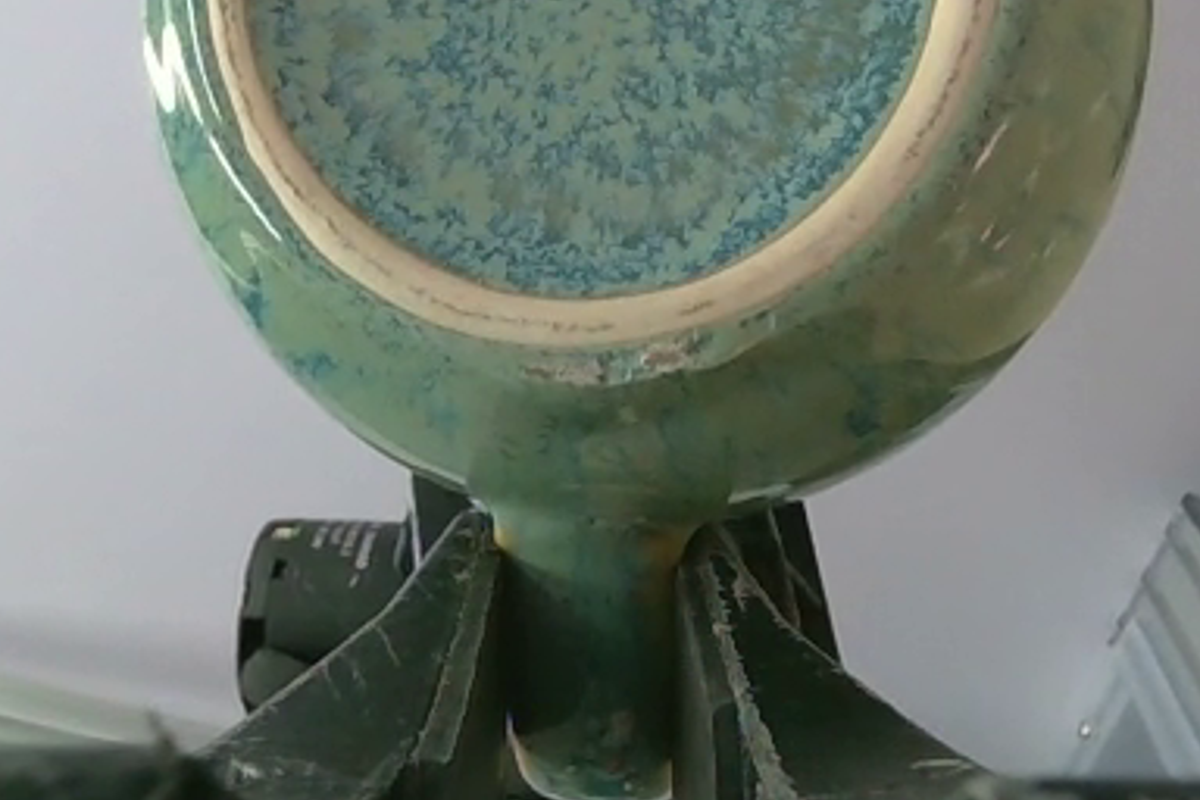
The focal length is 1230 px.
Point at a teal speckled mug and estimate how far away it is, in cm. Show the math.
Position in the image: (654, 1)
Edge pixels: (195, 217), (1104, 217)
Span in pixels = 1104 - 195 = 909 px
True span: about 8.2 cm
Distance = focal length * true span / span in pixels = 1230 * 8.2 / 909 = 11.1 cm
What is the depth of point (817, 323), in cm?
10.3
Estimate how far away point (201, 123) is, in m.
0.109
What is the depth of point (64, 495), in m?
0.661
